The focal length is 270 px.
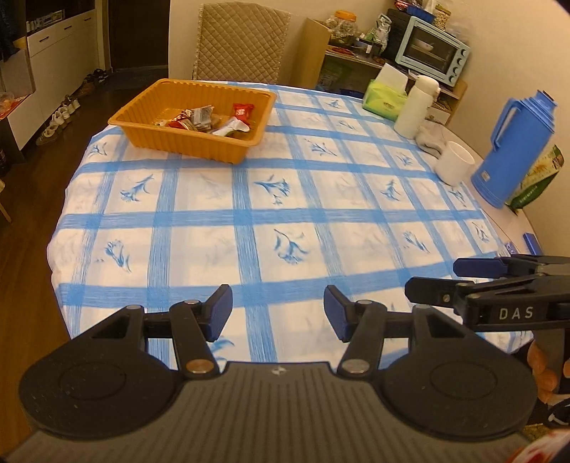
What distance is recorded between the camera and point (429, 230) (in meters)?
0.430

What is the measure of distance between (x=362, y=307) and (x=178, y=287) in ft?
0.803

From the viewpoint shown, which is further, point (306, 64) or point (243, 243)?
point (306, 64)

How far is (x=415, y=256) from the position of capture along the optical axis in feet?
1.261

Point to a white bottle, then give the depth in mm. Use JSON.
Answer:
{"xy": [415, 107], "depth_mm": 580}

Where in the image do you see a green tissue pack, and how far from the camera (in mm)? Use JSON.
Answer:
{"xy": [383, 100], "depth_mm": 665}

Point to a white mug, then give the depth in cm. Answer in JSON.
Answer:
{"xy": [454, 167], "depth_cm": 50.7}

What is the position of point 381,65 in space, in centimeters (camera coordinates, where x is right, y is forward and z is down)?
(48.9, 103.0, -76.2)

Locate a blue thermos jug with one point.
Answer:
(513, 150)

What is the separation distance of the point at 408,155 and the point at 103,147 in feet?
2.227

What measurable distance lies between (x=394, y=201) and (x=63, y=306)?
54.9 centimetres

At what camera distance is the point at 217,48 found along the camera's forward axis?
1.036m

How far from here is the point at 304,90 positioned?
0.710m

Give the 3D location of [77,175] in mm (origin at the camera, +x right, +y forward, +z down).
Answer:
(-356, 365, -88)

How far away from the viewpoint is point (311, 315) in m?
0.298

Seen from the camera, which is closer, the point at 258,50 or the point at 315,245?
the point at 315,245

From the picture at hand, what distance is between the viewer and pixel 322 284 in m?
0.327

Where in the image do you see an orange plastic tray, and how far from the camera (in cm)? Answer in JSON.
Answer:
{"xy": [185, 142], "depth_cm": 40.2}

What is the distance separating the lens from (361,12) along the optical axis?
1.071 m

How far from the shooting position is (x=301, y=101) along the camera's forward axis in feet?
2.135

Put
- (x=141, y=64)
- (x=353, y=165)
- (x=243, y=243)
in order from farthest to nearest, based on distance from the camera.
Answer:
(x=141, y=64)
(x=353, y=165)
(x=243, y=243)

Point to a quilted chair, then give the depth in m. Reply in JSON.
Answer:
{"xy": [242, 43], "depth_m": 1.042}

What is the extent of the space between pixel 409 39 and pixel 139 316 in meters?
1.489
